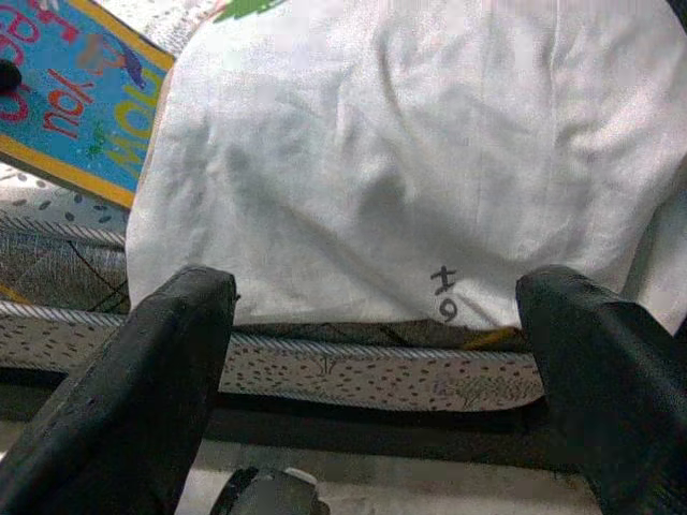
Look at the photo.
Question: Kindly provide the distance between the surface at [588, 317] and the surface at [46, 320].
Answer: About 37.0cm.

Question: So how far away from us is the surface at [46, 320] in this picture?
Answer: About 33.0cm.

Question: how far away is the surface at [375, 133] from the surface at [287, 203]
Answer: About 6.2cm.

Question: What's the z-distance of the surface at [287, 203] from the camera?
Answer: About 24.4cm.

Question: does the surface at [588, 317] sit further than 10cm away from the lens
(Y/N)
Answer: N.

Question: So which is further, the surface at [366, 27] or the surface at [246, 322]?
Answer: The surface at [246, 322].

